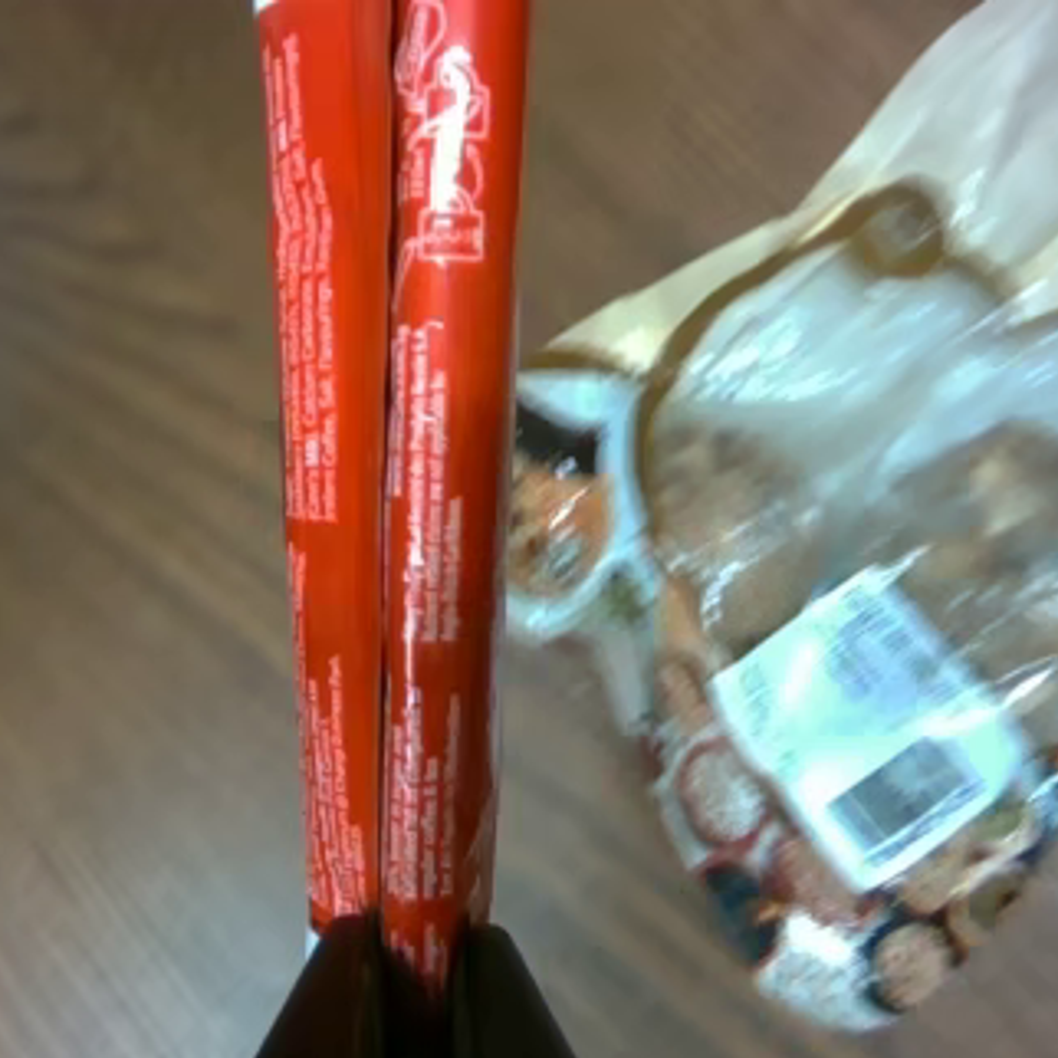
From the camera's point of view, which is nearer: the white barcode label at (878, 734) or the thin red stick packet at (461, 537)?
The thin red stick packet
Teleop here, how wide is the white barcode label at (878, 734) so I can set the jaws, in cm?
4.0 cm
